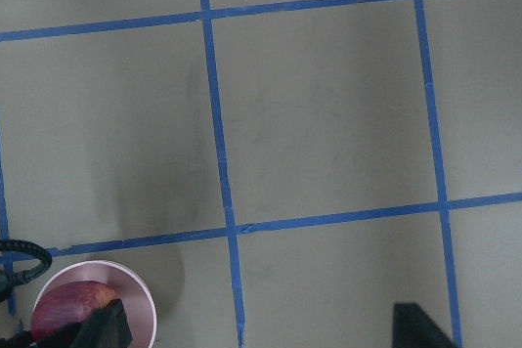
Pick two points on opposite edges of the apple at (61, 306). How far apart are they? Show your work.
Real span ≈ 7.4 cm
Opposite edges: (32, 320), (107, 286)
Span in the image = √((107 - 32)² + (320 - 286)²) = 82 px
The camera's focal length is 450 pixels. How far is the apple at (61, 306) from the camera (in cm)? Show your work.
Depth = focal length × real span / span in the image = 450 × 7.4 / 82 = 40.6 cm
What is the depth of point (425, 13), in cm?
50.1
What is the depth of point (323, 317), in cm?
49.4
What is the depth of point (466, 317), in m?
0.499
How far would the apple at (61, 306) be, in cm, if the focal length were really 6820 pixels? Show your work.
Depth = focal length × real span / span in the image = 6820 × 7.4 / 82 = 615.5 cm
